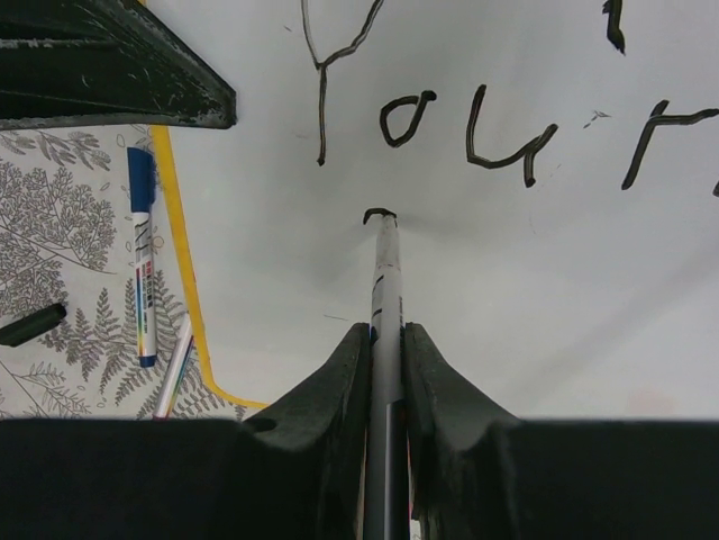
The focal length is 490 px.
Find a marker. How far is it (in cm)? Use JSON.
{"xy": [138, 158], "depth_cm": 31.0}
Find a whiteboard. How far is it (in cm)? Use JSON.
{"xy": [654, 298], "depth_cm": 20.6}
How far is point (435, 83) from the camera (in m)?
0.144
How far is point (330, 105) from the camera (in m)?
0.151
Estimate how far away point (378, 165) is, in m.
0.166
